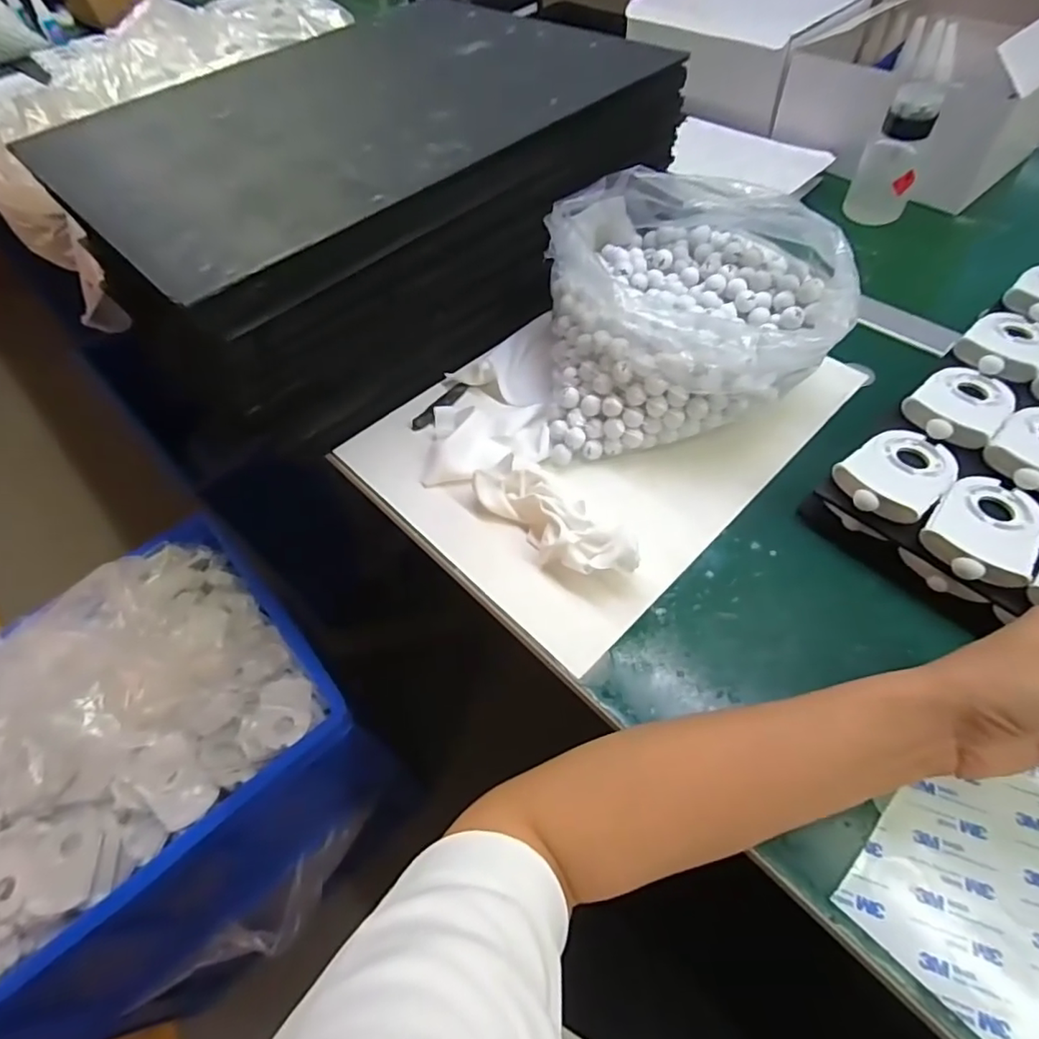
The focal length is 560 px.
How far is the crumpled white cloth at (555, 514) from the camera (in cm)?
40.3
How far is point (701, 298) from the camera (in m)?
0.41
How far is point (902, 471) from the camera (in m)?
0.38
